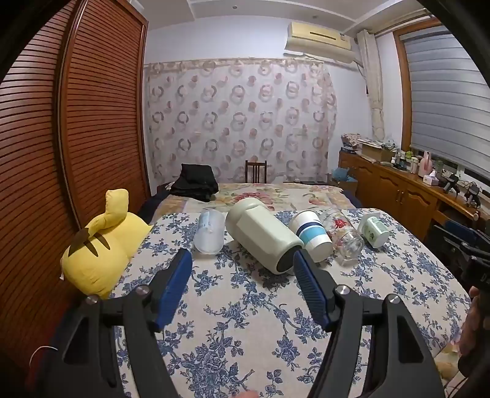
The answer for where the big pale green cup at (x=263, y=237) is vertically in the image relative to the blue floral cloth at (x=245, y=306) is up.
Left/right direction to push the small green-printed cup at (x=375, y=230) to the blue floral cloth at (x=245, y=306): left.
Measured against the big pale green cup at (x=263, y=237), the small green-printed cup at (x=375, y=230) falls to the right in the image.
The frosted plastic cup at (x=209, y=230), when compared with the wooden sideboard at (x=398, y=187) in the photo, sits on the left.
